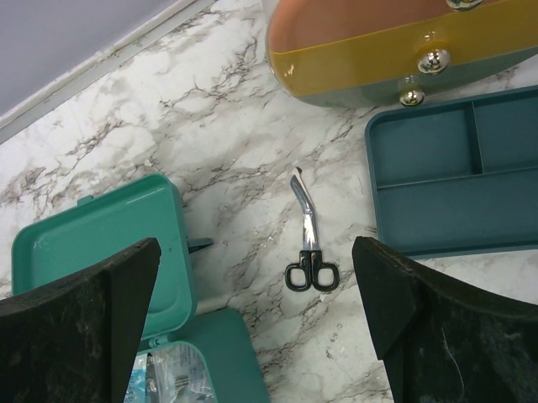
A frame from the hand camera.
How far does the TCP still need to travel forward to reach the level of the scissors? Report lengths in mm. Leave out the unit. 108
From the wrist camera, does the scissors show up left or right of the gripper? right
